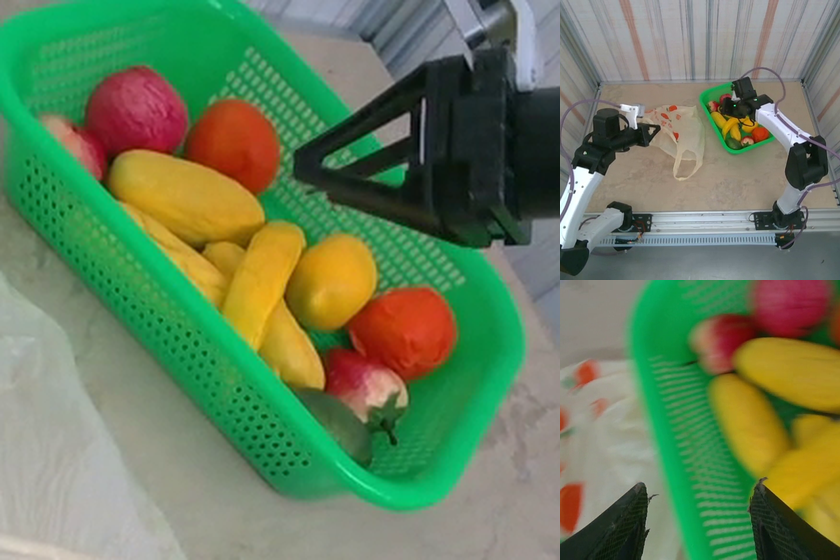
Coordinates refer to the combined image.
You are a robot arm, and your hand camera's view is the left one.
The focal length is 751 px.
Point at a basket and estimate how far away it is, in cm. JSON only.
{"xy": [198, 370], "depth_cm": 45.5}
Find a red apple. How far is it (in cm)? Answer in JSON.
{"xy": [139, 112], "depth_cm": 50.3}
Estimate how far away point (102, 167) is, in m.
0.489
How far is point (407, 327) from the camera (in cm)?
53.7
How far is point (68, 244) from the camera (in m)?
0.465
